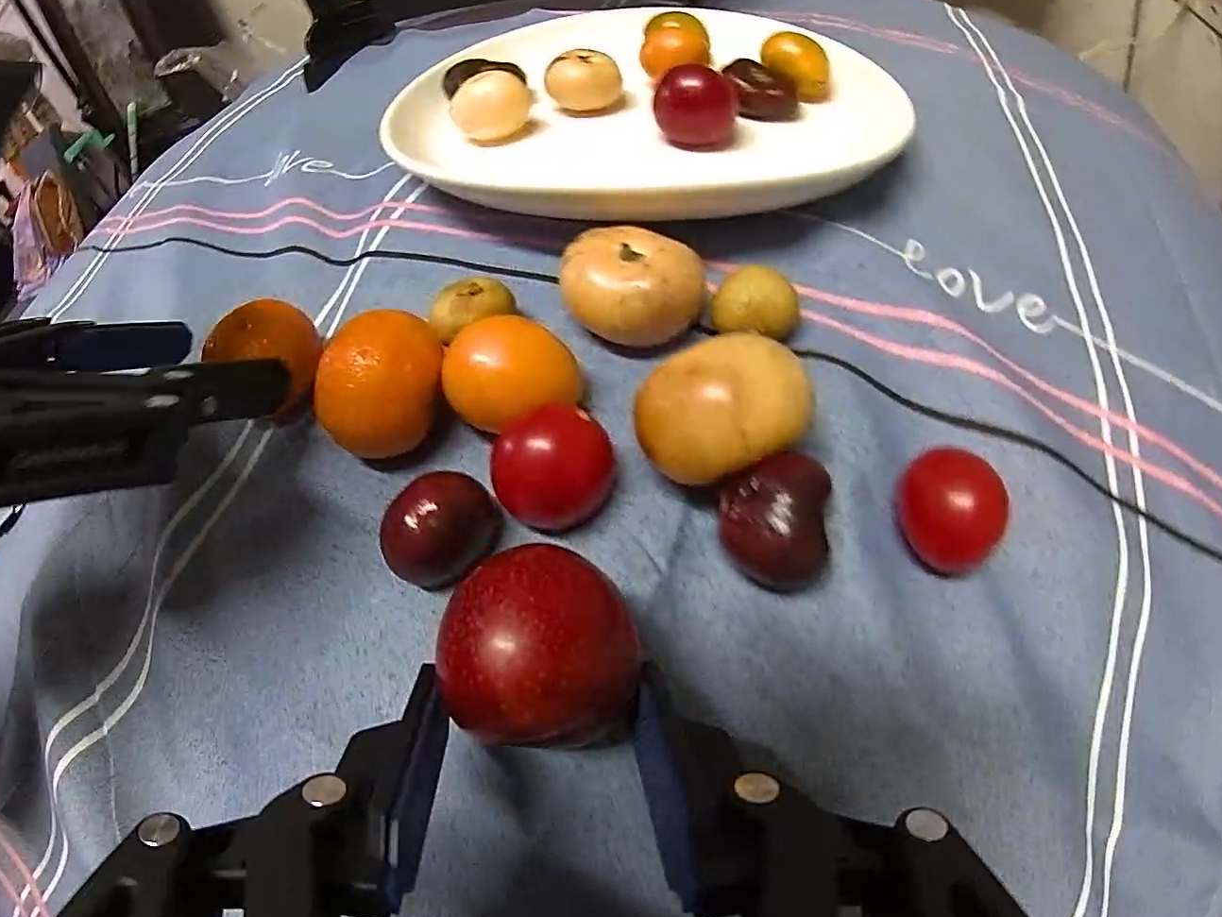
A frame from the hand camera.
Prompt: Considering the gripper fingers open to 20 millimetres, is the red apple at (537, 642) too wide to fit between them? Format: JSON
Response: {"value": true}

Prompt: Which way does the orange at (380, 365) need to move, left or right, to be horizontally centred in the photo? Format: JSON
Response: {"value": "right"}

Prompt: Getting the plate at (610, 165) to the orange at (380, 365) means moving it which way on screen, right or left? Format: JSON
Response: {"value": "left"}

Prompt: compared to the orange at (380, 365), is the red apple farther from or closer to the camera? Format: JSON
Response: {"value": "closer"}

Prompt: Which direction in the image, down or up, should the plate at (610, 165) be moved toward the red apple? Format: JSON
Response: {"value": "down"}

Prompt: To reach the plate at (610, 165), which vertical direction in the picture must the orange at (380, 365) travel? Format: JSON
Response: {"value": "up"}

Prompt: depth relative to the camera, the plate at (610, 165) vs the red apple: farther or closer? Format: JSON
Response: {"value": "farther"}

